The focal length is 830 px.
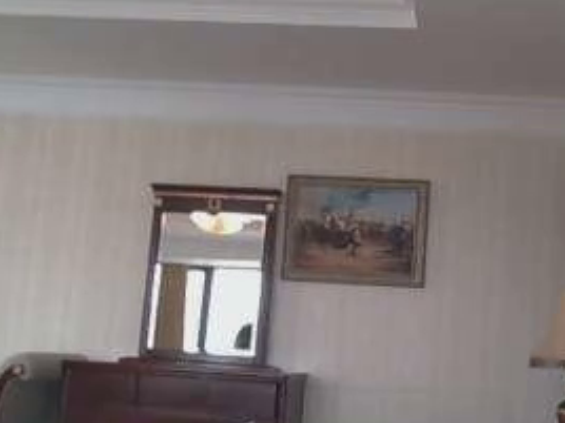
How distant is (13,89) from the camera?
510.1 cm

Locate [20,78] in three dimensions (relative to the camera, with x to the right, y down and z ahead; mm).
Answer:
(-1475, -756, 5076)

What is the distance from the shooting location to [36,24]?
419.4 centimetres

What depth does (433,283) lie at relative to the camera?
4.384 metres

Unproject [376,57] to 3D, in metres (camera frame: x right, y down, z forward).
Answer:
(0.472, -0.760, 4.111)

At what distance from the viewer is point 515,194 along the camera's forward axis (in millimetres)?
4378

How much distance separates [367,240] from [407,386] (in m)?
0.813

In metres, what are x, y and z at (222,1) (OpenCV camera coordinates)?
(-0.253, -0.945, 3.853)

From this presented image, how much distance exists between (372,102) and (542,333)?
158.6 centimetres

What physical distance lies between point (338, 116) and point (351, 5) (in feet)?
3.323

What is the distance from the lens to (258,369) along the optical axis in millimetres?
4166

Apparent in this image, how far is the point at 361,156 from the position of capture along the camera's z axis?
4595mm

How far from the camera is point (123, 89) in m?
4.962

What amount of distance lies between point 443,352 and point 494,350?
269 millimetres

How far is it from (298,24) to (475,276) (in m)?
1.621

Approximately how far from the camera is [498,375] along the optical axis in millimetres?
4220

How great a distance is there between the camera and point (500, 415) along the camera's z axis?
417.7 centimetres

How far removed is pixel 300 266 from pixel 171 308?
2.412 ft
